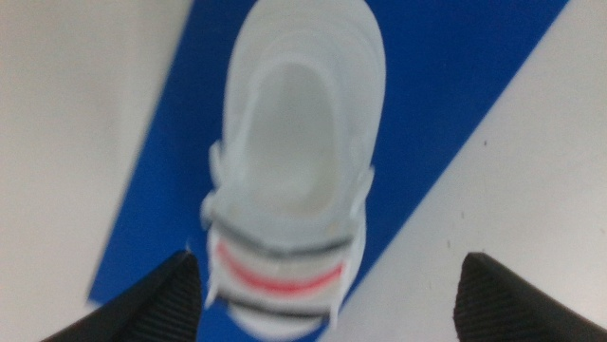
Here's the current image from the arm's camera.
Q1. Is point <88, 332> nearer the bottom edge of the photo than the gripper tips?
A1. yes

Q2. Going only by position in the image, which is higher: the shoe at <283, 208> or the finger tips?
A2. the shoe at <283, 208>

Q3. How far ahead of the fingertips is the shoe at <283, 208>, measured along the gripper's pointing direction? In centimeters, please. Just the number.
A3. 4.6

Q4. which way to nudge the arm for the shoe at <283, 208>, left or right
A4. left

